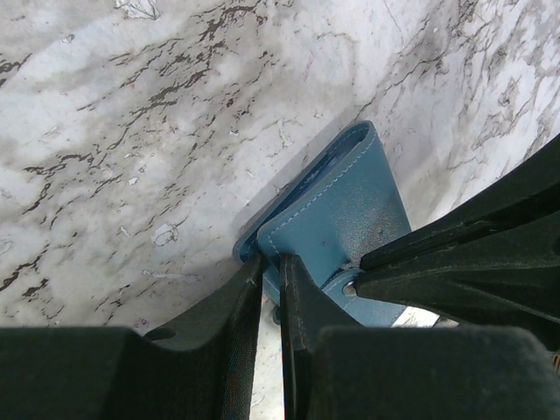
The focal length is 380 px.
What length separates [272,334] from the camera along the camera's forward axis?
17.4 cm

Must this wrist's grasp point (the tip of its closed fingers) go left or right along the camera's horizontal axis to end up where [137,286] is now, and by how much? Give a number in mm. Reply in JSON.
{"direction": "left", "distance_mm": 44}

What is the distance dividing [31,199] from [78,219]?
0.041 ft

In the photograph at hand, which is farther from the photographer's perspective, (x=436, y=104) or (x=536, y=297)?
(x=436, y=104)

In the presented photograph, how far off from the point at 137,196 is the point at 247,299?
0.048 metres

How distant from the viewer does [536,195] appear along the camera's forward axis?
0.117 meters

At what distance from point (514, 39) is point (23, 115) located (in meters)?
0.288

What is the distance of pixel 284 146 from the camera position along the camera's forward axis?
14.9cm

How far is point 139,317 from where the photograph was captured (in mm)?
129

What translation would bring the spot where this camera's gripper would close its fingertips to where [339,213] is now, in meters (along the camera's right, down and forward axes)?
(0.028, -0.019, 0.004)

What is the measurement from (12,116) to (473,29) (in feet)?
0.754

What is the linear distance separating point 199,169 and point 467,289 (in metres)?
0.106

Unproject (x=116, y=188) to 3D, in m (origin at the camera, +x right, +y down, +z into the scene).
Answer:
(-0.048, -0.006, 0.113)

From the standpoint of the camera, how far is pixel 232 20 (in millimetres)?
122

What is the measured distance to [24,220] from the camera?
10.0 cm

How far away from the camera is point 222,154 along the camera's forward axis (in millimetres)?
133

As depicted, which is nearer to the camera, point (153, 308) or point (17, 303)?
point (17, 303)

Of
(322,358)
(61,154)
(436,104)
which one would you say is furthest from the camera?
(436,104)

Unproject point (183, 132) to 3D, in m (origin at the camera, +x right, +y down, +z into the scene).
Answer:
(-0.031, -0.025, 0.122)

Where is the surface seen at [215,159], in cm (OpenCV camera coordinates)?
(-2.2, -1.7, 13.2)

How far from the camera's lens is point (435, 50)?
0.197 meters

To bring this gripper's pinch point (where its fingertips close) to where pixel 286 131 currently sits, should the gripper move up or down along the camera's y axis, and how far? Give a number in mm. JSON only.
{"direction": "up", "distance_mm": 51}

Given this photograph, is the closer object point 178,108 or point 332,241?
point 178,108

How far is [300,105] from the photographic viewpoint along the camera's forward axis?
14.9 cm

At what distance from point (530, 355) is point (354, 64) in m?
0.151

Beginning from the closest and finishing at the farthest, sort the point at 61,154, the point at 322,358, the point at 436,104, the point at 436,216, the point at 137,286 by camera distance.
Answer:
the point at 322,358 < the point at 61,154 < the point at 137,286 < the point at 436,104 < the point at 436,216

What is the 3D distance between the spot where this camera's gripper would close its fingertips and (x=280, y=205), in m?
0.023
